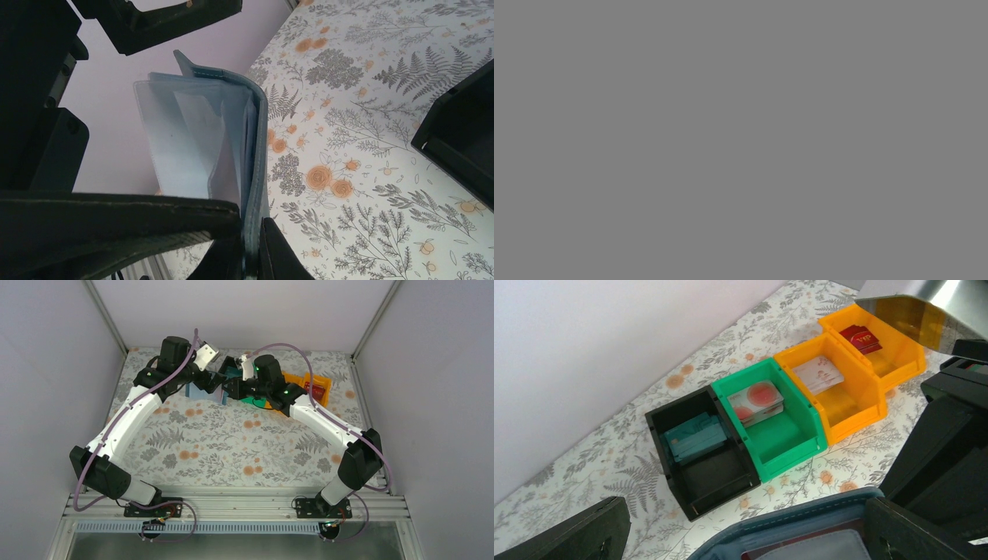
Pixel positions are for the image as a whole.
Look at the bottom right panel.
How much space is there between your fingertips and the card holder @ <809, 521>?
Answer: 0.027 metres
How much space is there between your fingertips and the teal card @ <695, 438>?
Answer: 0.358 metres
